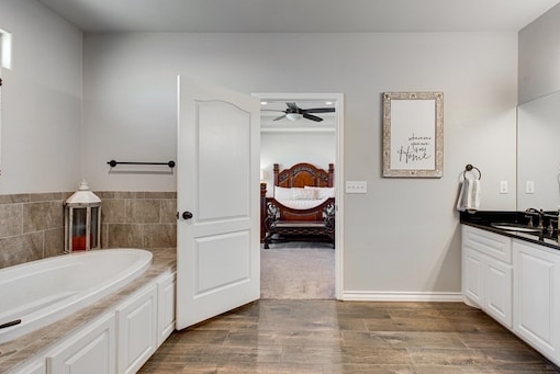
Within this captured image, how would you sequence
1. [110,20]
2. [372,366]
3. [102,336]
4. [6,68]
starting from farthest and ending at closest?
[110,20]
[6,68]
[372,366]
[102,336]

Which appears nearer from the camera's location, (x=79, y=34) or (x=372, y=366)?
(x=372, y=366)

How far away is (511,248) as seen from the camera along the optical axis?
2089mm

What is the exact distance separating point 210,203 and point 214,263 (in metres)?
0.52

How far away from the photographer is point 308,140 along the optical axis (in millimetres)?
7423

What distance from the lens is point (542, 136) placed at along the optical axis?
7.89 feet

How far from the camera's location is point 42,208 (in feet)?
8.66

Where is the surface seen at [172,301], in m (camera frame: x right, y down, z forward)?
(-0.82, 0.89, 2.42)

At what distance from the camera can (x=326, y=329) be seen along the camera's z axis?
94.2 inches

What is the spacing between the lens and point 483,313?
2601 mm

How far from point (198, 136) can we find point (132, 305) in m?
1.31

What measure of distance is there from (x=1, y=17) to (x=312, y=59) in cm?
240

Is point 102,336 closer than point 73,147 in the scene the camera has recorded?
Yes

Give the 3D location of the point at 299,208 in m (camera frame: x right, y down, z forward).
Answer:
(0.37, 0.39, 5.40)

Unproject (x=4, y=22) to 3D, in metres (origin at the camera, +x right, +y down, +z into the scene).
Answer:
(-1.99, -1.21, 2.31)

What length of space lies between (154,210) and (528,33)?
394 cm

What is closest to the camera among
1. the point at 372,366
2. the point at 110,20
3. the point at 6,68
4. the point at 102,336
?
the point at 102,336

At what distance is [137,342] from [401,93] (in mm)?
2903

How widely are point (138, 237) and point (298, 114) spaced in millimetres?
3126

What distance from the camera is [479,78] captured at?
9.04 feet

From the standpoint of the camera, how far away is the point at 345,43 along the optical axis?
9.39 ft

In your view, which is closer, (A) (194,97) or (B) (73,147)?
(A) (194,97)

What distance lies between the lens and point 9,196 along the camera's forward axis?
237 cm
